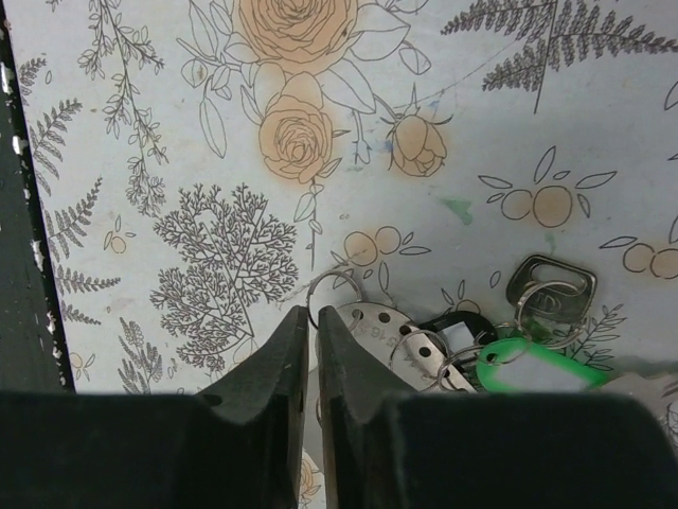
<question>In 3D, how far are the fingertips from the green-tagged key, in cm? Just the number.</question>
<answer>7.7</answer>
